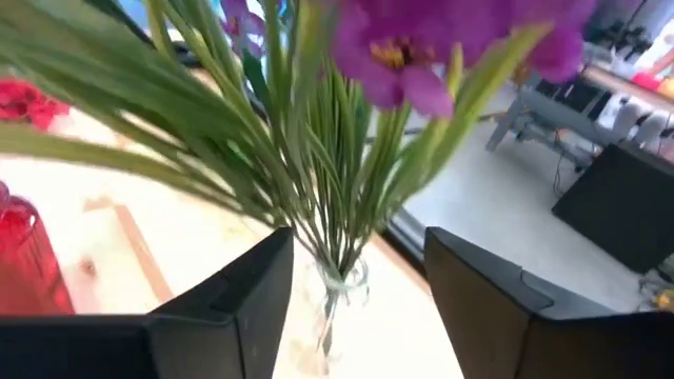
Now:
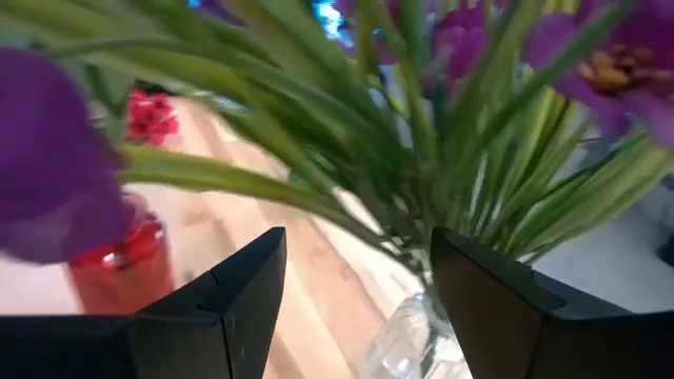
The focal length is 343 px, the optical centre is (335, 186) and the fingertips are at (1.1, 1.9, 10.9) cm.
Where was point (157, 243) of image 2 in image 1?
[32, 229]
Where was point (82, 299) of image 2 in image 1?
out of view
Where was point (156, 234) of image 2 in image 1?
[29, 219]
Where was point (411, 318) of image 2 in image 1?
[310, 282]
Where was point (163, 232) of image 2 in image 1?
[36, 217]
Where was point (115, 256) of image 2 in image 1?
out of view
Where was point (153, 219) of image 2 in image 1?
[23, 204]
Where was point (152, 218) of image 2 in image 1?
[21, 203]
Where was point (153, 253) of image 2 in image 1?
[27, 239]
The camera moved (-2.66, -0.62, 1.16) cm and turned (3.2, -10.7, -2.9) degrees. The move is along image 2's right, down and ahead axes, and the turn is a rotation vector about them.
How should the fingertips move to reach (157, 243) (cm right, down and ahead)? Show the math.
Match in image 1: (32, 229)
Lens distortion: small, but the parallax is too slight for a reliable depth
Depth ≈ 20.1 cm
Right of the camera = (x - centre x) · depth / focal length = (157 - 335) · 20.1 / 343 = -10.4 cm
Down from the camera = (y - centre y) · depth / focal length = (243 - 186) · 20.1 / 343 = 3.3 cm
Offset = (right, down, depth) - fingertips = (-10.4, 3.3, 20.1) - (1.1, 1.9, 10.9) = (-11.5, 1.4, 9.2) cm
Between the fingers? no
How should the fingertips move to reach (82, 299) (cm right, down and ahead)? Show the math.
Match in image 1: out of view, so can't triangulate
Depth ≈ 20.0 cm
Right of the camera ≈ -14.9 cm
Down from the camera ≈ 6.7 cm
Offset = (right, down, depth) - fingertips = (-14.9, 6.7, 20.0) - (1.1, 1.9, 10.9) = (-16.0, 4.8, 9.1) cm
Between the fingers? no
